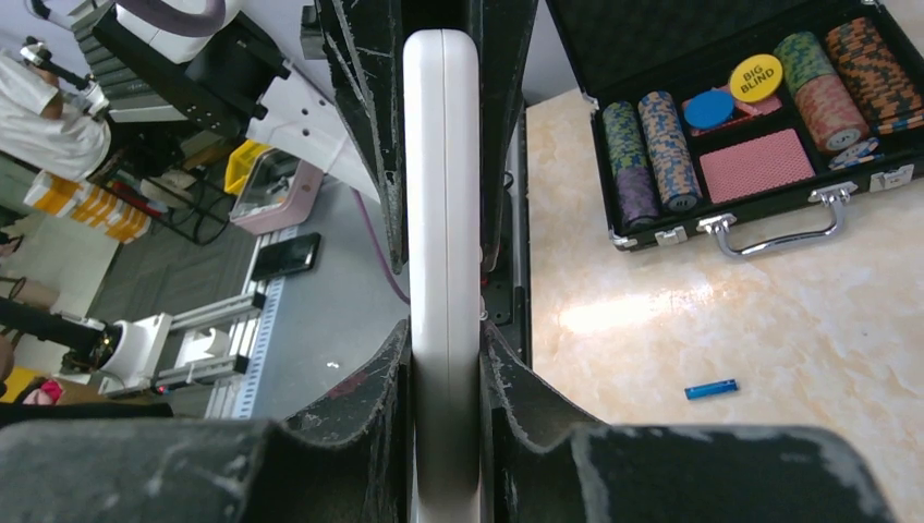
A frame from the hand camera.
<question>What's the depth of the blue battery at [720, 387] in this frame? Reply in plain English.</question>
<answer>Close to 41.8 cm.</answer>
<question>sideways move needed to align with the blue battery at [720, 387]? Reply in plain English.</question>
<answer>23.5 cm right, approximately.</answer>
